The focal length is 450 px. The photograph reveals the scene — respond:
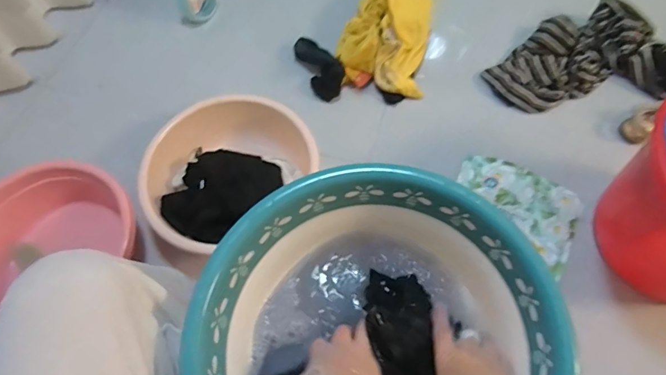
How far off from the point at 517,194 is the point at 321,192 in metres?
0.52

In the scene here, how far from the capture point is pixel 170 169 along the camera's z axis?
0.92 meters

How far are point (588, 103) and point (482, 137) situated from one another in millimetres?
255

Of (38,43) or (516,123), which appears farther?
(38,43)

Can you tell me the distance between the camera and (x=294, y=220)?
1.750 ft

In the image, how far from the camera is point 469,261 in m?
0.66

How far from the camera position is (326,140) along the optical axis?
1.03 metres

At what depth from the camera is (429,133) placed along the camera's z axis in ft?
3.30

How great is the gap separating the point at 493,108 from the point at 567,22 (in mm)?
285

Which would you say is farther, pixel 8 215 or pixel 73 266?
pixel 8 215

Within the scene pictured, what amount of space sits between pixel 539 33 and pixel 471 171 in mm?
429

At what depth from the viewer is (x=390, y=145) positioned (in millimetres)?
1004

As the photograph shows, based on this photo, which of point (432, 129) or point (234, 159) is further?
point (432, 129)

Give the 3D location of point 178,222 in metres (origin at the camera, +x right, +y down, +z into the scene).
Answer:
(-0.273, 0.062, 0.817)

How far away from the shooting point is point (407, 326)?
1.653 ft

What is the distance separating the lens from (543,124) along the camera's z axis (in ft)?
3.16

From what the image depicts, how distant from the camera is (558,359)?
0.43 meters

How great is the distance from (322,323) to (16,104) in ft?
3.16

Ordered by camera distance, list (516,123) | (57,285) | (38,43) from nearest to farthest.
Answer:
(57,285) → (516,123) → (38,43)

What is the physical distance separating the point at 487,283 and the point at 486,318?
0.05 metres

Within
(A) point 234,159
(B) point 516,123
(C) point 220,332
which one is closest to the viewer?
(C) point 220,332

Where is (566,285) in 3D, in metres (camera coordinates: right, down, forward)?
(0.452, 0.189, 0.849)

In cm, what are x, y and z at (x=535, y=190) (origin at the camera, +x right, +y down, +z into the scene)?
(40.4, 0.5, 87.3)
